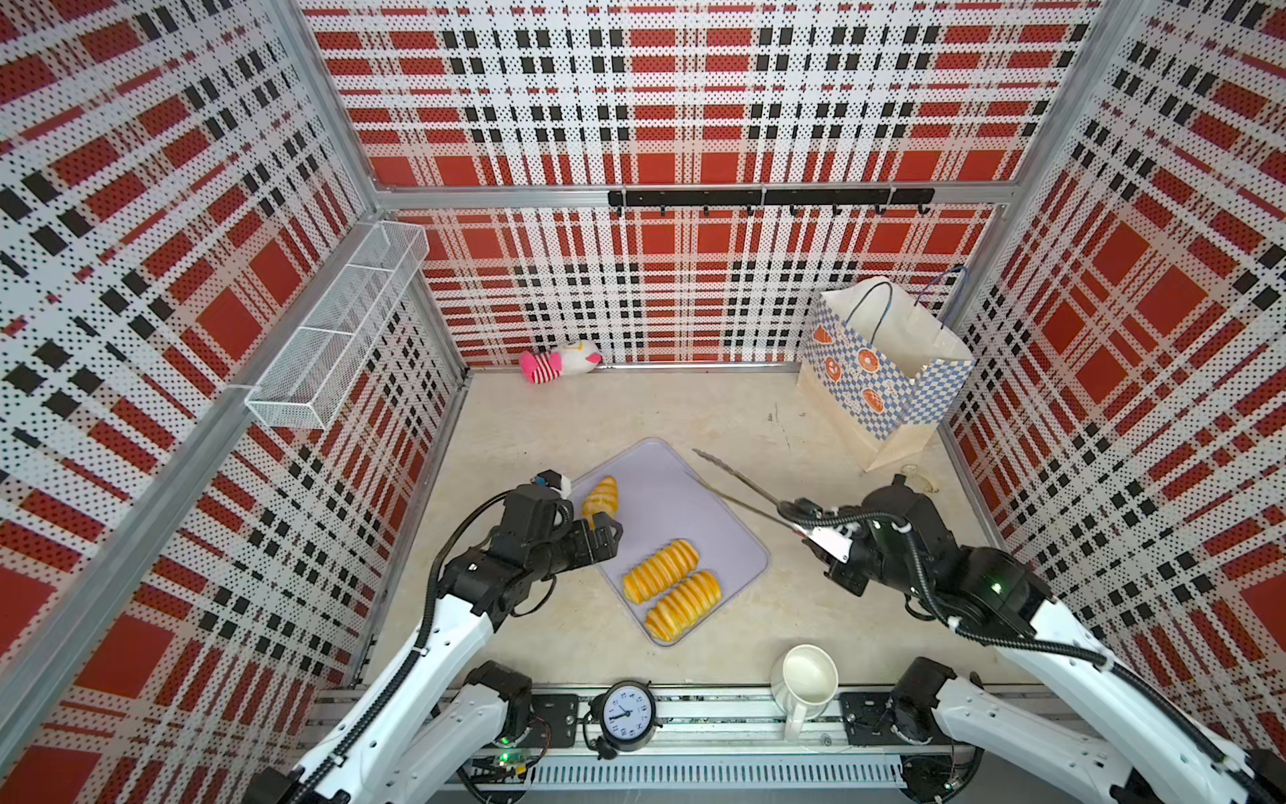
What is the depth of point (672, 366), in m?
1.29
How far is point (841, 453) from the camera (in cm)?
107.9
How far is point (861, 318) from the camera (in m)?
0.92
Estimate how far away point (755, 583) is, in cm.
88.4
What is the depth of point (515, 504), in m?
0.58
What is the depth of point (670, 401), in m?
1.19
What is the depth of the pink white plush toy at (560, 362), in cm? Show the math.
Physical size ~ 18.7 cm
Edge pixels: (521, 370), (600, 353)
Size in pixels = sqrt((600 - 521)**2 + (370 - 353)**2) = 81 px
Focal length ~ 490 px
Depth = focal length * physical size / size in pixels = 490 * 18.7 / 81 = 113.1 cm
